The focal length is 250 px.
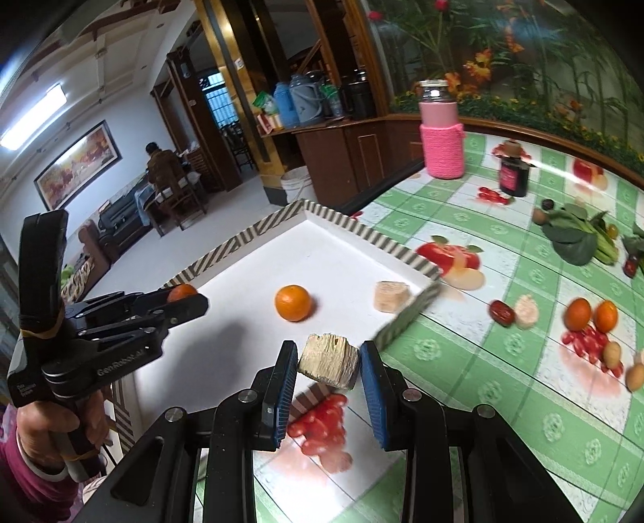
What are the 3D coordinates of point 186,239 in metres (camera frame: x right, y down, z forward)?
(-1.569, -0.538, 2.494)

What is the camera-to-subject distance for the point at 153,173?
2247 millimetres

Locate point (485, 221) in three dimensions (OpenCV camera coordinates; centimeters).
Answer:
(22.0, -8.8, 27.9)

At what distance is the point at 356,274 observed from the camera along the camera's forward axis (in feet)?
0.864

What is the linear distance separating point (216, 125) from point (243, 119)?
5.067 ft

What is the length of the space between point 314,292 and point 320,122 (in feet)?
4.776

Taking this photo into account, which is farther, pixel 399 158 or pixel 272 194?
pixel 272 194

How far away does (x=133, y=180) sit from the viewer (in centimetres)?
328.4

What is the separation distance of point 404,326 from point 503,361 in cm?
9.5

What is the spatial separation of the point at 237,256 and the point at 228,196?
10.732ft

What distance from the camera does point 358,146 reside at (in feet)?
4.147

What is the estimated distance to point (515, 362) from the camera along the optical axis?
15.3 cm

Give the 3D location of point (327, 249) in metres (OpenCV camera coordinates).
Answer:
(0.004, -0.045, 0.302)

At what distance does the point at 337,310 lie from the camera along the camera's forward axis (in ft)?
0.778

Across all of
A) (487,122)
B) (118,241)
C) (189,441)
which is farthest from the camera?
(118,241)

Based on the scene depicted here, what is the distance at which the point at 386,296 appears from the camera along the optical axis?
216 millimetres

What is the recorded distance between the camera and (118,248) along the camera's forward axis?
3.074 m

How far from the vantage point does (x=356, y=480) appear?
131 mm

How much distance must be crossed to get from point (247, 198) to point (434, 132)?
2.799 m

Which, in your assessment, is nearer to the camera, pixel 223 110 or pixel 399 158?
pixel 399 158

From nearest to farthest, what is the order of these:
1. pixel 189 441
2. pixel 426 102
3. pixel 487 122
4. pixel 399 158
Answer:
pixel 189 441, pixel 426 102, pixel 487 122, pixel 399 158

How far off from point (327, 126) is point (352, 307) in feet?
4.512
